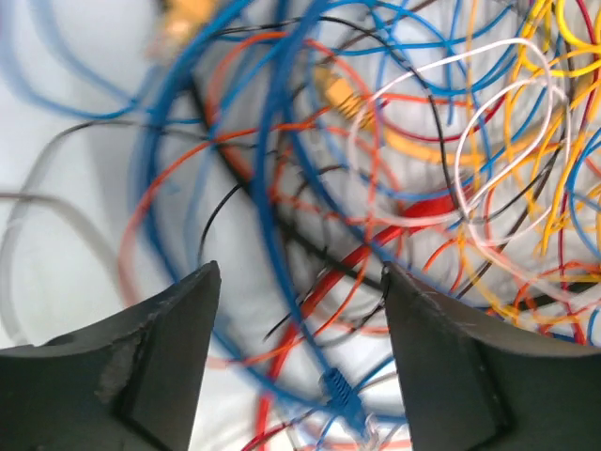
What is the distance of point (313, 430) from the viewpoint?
190 mm

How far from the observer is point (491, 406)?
0.066 meters

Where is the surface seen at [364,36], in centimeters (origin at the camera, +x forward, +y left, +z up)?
(15.7, -2.6, 8.3)

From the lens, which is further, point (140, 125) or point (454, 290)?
point (454, 290)

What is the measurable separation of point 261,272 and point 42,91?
11.4cm

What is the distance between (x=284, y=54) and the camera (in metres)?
0.146

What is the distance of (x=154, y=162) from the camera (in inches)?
6.01

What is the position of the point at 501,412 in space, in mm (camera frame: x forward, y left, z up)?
(63, -35, -32)

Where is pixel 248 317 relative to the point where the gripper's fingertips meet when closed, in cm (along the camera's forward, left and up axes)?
(2.3, 2.4, -2.4)

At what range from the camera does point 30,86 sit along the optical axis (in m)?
0.141

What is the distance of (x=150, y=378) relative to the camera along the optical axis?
0.086 metres

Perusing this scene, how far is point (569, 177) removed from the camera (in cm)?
18.7

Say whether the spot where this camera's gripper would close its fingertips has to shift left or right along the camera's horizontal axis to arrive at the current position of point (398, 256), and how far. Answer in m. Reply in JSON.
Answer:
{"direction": "right", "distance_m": 0.048}

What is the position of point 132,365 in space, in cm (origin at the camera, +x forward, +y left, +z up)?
(7.7, 3.6, -2.9)

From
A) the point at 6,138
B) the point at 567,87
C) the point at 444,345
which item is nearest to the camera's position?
the point at 444,345

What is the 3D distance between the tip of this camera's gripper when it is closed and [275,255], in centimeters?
1.9

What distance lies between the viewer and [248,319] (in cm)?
17.3

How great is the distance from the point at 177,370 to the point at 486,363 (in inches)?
3.14

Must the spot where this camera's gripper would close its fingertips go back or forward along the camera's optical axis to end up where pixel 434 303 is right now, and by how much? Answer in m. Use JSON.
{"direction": "back", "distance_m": 0.050}

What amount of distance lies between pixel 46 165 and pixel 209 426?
5.50 inches

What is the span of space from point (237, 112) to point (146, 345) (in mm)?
104

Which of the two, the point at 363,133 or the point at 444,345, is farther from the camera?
the point at 363,133

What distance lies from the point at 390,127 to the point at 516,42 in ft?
0.231

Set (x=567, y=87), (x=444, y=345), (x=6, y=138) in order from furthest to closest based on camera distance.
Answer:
(x=567, y=87), (x=6, y=138), (x=444, y=345)

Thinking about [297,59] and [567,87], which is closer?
[297,59]

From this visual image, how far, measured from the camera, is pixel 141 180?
0.153m

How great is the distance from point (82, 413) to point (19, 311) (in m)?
0.127
